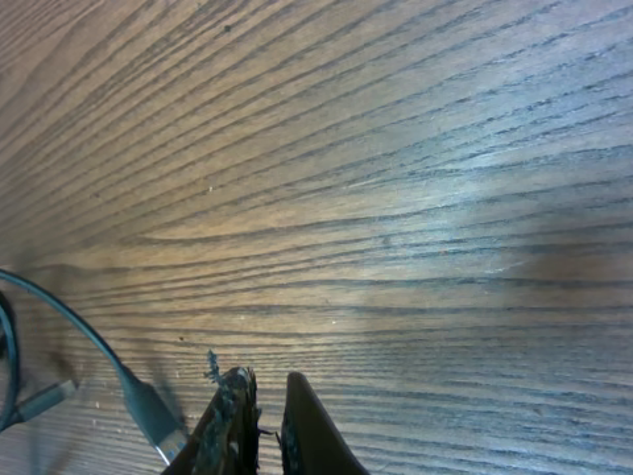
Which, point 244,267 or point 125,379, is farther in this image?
point 125,379

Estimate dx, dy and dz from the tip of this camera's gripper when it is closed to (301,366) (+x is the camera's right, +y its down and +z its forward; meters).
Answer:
(0.003, 0.016, 0.074)

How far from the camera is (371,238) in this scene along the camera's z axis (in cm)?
15.4

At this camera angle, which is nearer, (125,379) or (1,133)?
(125,379)

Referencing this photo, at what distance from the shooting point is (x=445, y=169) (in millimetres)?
143

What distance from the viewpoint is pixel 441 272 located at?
0.475ft

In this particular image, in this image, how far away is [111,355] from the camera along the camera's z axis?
0.208 m

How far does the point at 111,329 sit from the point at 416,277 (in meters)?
0.159

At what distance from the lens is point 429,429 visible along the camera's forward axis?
14.9 centimetres

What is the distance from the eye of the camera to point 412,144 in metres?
0.147

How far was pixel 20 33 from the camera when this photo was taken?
236 millimetres

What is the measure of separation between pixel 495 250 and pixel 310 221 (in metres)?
0.064

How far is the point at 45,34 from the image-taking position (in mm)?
227

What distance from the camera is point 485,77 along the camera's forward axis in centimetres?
13.6

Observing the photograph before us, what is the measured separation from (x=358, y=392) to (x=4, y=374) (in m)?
0.243

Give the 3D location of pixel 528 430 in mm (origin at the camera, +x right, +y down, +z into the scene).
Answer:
(64, 59, 136)

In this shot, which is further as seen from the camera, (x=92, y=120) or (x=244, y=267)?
(x=92, y=120)

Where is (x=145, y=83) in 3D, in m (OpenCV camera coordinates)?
(-0.081, -0.073, 0.196)

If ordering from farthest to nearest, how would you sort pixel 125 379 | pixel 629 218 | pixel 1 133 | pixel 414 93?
pixel 1 133 → pixel 125 379 → pixel 414 93 → pixel 629 218

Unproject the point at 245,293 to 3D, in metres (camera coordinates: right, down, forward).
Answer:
(-0.030, 0.023, 0.177)

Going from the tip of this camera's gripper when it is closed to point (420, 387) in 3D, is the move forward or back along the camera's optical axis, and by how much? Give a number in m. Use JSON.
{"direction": "forward", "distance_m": 0.055}

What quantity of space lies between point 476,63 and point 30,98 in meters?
0.239

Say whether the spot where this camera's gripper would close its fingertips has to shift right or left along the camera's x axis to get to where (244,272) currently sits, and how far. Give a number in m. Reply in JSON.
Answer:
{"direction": "left", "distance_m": 0.021}

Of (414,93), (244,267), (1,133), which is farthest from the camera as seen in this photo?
(1,133)

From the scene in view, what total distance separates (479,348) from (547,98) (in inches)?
3.08

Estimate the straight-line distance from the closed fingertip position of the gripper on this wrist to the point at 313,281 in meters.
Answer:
0.072

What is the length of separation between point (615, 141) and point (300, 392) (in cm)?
11.0
